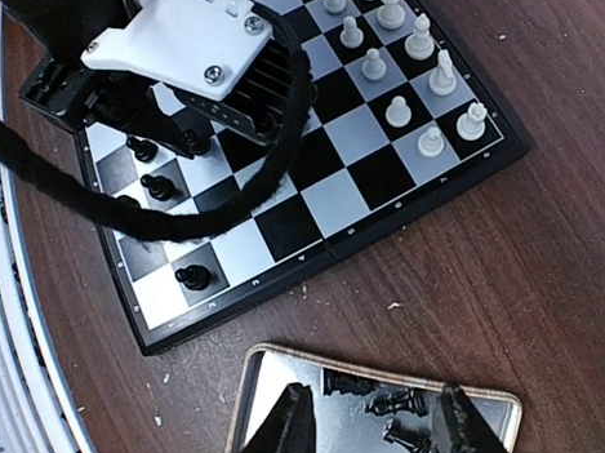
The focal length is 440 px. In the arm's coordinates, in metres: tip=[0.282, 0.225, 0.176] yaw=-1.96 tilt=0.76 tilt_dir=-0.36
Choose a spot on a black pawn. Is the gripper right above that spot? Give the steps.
Black pawn: pixel (414, 442)
Spot straight below the gripper: (380, 350)
Gap right in the picture ≈ 0.019 m
Gap up in the picture ≈ -0.056 m
Picture right, in the arm's axes = (cos(yaw), sin(yaw)) = (cos(-1.96), sin(-1.96)) = (-0.379, -0.925)
Picture up, in the arm's axes = (-sin(yaw), cos(yaw)) = (0.925, -0.379)
Move = gap right × picture right + gap up × picture up = 0.019 × (-0.379, -0.925) + (-0.056) × (0.925, -0.379) = (-0.059, 0.004) m
New position = tip + move = (0.282, 0.225) + (-0.059, 0.004) = (0.223, 0.229) m
Distance to move = √((-0.059)² + 0.004²) = 0.059 m
Lined up (within 0.02 m)? 0.059 ≥ 0.02, so no
